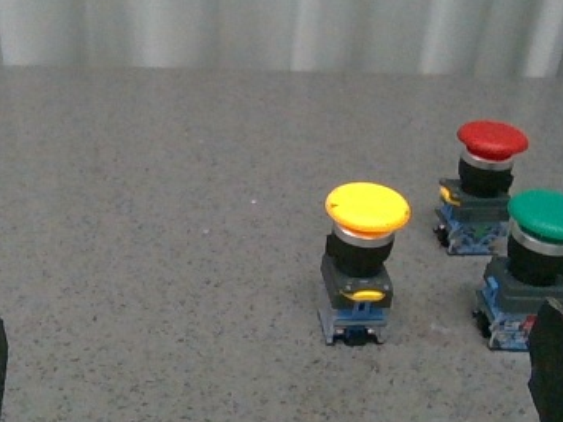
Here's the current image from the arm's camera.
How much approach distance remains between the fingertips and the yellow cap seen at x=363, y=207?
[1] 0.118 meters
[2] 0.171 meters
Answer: 2
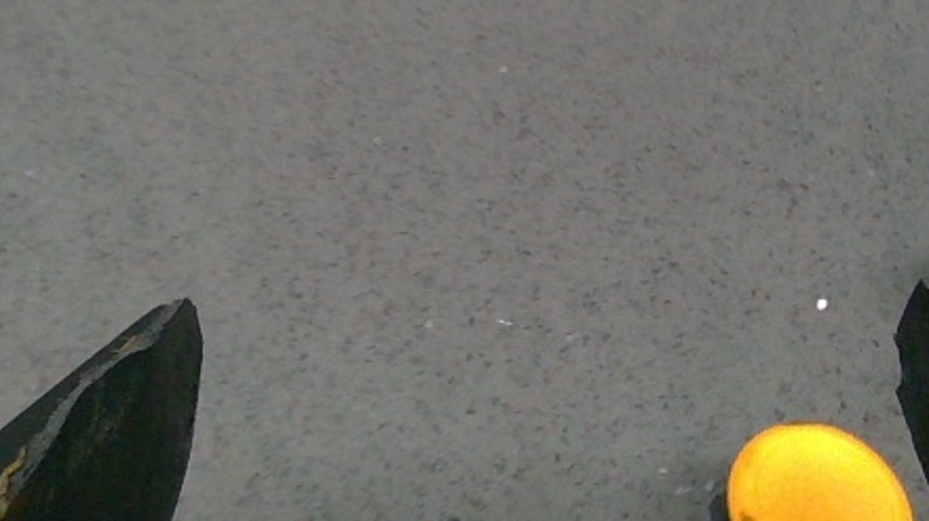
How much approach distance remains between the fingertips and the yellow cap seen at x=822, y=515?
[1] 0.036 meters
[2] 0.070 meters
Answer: 1
